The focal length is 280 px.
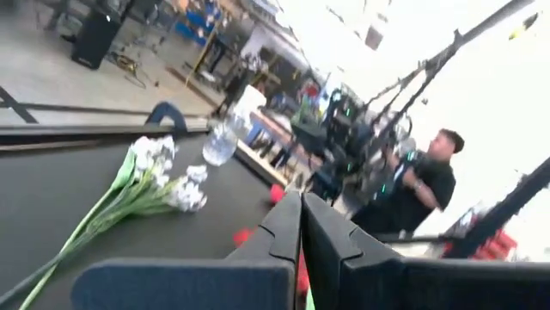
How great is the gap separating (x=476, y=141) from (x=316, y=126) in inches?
128.61

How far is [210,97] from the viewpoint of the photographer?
4867 mm

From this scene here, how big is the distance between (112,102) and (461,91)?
365.5 centimetres

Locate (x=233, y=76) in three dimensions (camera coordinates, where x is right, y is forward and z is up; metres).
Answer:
(-0.733, 4.693, 1.367)

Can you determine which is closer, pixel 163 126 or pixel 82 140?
pixel 82 140

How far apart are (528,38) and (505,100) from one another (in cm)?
65.1

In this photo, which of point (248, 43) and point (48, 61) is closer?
point (48, 61)

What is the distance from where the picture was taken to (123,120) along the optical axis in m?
2.40

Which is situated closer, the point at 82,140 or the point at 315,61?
the point at 82,140

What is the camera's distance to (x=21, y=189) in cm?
29.3

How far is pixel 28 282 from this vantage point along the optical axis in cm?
22.9

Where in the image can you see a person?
(421, 182)

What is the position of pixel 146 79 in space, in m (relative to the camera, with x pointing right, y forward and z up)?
(-1.739, 3.697, 1.037)

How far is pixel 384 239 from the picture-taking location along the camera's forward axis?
0.73m

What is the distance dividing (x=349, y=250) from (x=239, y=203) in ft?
1.76

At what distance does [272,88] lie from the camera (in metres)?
4.53

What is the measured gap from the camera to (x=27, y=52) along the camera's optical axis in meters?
2.28

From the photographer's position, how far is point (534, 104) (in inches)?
113.52
